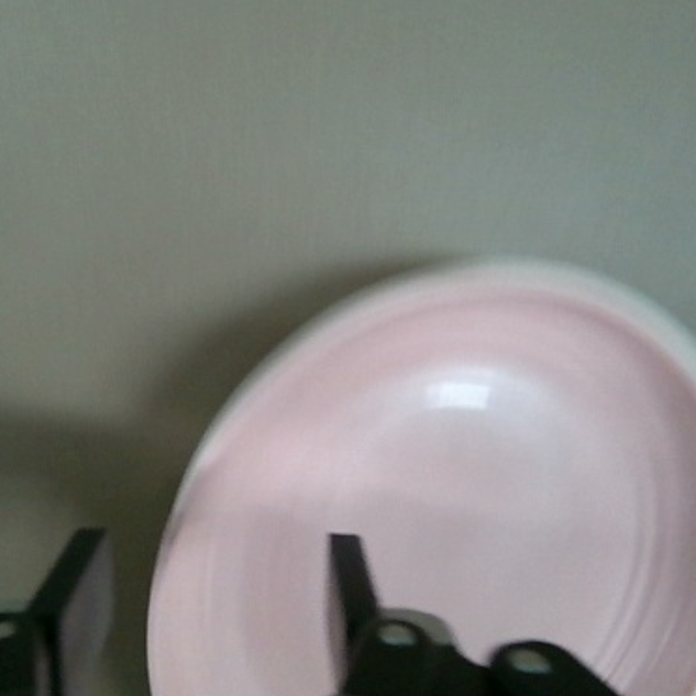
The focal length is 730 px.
The sideways and vertical offset from the gripper's axis to the pink plate near column 528, row 444 is 9.0 centimeters right and 2.1 centimeters up.
The pink plate near column 528, row 444 lies at roughly 21.8 centimeters from the camera.
